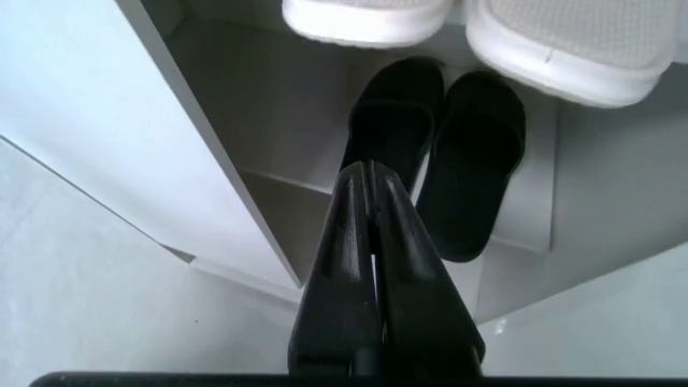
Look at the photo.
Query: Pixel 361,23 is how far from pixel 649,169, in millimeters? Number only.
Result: 229
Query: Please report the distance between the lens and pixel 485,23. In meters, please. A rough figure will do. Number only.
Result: 0.15
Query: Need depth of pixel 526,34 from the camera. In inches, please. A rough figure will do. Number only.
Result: 6
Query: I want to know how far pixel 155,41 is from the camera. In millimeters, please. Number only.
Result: 184
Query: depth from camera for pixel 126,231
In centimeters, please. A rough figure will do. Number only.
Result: 88
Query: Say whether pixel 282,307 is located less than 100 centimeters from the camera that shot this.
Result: yes
